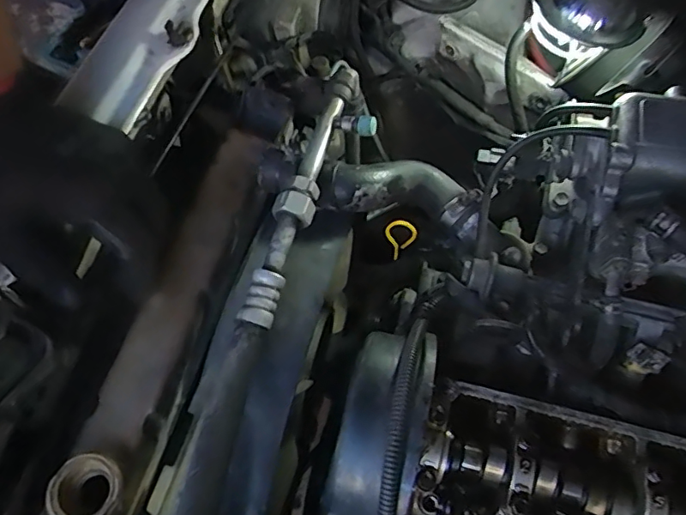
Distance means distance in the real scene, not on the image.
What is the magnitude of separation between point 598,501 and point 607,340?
10.7cm

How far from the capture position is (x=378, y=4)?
2.081 feet

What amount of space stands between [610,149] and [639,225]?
0.179 feet

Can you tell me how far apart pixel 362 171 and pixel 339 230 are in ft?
0.17

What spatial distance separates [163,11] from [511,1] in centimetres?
37.7

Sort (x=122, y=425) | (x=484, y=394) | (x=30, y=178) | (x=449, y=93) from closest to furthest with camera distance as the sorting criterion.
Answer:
(x=30, y=178), (x=122, y=425), (x=484, y=394), (x=449, y=93)

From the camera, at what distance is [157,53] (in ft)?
1.37

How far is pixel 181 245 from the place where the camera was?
0.41 meters

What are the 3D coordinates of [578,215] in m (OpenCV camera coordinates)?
(0.176, -0.031, 0.402)

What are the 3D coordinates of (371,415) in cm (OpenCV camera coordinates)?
(1.7, 9.5, 32.1)

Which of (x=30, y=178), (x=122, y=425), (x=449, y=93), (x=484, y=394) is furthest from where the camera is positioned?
(x=449, y=93)

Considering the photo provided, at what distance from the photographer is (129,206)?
0.33 m

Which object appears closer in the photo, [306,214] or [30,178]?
[30,178]

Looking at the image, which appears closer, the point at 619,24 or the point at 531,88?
the point at 619,24

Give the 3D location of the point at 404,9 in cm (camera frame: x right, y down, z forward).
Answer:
(7.1, -28.6, 62.0)

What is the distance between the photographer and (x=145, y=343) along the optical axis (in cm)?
37.7

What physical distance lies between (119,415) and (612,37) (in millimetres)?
432

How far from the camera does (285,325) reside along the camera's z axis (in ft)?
1.32

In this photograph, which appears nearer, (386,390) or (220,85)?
(386,390)

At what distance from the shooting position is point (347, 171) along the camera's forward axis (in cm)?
43.6

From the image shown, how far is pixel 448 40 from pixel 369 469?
44.4 centimetres

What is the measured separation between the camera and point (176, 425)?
1.263 ft

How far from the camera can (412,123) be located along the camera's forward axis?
2.199ft
